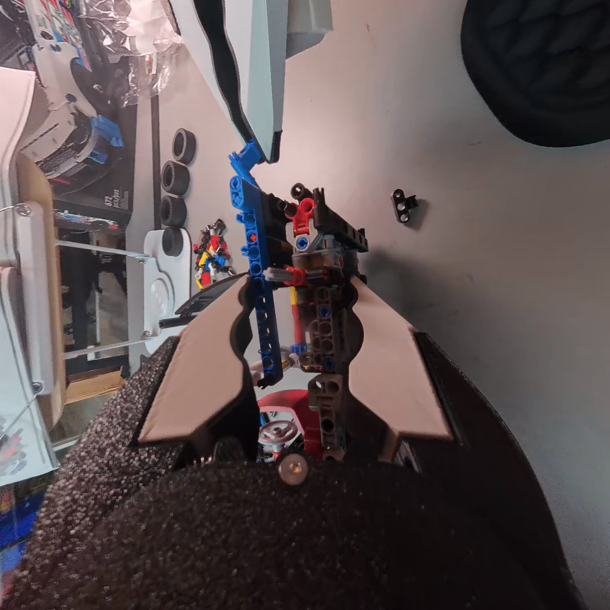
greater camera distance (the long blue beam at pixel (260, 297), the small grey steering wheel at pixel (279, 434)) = the small grey steering wheel
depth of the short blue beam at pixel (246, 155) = 13 cm
